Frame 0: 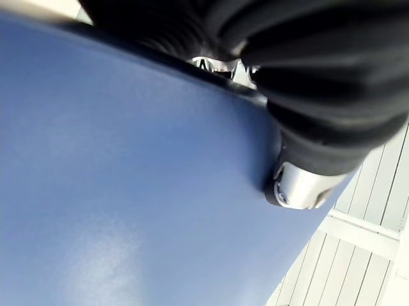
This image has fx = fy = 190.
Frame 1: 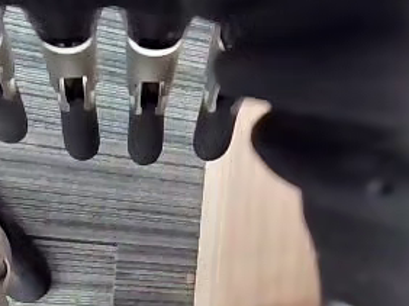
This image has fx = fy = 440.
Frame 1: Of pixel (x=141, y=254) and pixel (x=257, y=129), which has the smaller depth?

pixel (x=257, y=129)

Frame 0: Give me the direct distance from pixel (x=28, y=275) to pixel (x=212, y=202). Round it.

about 7 cm

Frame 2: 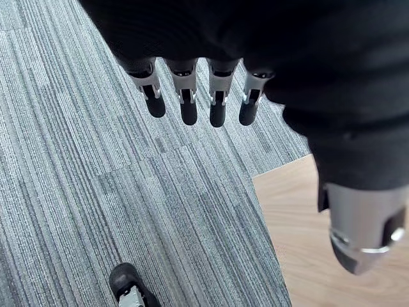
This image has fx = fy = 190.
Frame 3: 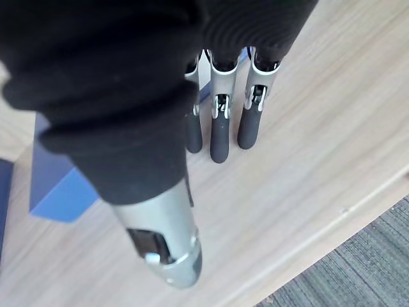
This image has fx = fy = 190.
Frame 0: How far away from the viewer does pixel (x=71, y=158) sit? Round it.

about 6 cm

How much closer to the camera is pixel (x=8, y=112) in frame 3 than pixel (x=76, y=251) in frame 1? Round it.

23 cm

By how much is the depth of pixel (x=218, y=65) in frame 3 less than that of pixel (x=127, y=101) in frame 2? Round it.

45 cm

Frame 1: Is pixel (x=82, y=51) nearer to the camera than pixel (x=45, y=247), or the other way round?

pixel (x=82, y=51)

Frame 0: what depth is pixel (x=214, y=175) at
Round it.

about 8 cm

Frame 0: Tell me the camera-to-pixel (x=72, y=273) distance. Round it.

about 7 cm

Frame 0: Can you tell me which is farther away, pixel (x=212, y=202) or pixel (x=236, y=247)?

pixel (x=236, y=247)

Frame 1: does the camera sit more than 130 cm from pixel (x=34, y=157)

no

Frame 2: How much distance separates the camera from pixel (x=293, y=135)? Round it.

about 69 cm

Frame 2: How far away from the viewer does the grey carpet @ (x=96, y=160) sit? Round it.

about 48 cm

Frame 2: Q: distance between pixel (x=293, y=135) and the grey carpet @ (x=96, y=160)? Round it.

about 61 cm

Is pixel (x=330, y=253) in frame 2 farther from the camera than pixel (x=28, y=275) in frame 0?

yes

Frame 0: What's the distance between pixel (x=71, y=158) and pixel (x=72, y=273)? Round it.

about 5 cm

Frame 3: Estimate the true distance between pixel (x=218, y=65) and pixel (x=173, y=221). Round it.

about 8 cm

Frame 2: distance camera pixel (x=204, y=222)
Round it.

about 51 cm

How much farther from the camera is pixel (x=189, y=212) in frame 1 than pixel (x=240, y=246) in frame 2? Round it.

8 cm

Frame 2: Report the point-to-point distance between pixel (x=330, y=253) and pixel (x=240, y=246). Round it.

about 23 cm

